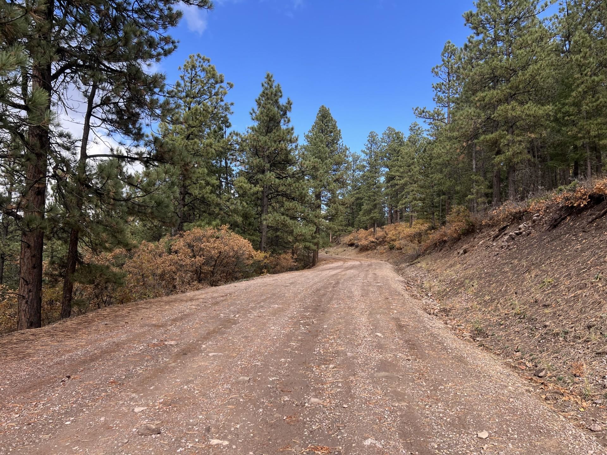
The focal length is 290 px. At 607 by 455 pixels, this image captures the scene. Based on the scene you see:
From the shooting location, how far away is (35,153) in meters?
5.27

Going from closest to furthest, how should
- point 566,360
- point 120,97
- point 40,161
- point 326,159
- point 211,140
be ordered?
point 566,360 → point 40,161 → point 120,97 → point 211,140 → point 326,159

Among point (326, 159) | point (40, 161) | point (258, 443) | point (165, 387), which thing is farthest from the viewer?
point (326, 159)

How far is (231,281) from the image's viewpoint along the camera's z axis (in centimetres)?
1338

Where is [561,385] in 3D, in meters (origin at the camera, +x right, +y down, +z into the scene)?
(3.05, 1.87, 3.38)

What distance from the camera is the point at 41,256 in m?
5.95

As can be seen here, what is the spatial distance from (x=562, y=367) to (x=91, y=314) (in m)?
8.38

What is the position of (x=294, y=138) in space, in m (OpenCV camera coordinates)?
(-0.62, -5.93, 18.98)

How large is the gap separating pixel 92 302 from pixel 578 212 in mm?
14529

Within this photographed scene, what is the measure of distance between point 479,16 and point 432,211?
12372 mm

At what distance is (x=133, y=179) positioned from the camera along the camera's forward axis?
5828mm

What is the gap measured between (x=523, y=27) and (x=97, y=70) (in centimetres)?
1762

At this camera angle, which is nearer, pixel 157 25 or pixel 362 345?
pixel 362 345

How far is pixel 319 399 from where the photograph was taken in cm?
305

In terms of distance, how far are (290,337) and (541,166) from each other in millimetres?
24703

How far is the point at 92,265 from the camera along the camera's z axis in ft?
22.4

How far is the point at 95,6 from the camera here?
17.6 feet

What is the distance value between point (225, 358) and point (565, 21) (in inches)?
956

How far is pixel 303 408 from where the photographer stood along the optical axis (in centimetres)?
288

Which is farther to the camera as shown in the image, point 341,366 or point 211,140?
point 211,140

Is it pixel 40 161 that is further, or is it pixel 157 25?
pixel 157 25

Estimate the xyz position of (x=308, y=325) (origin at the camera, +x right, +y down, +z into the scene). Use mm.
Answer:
(103, 1934, 5637)

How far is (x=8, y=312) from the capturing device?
8531mm
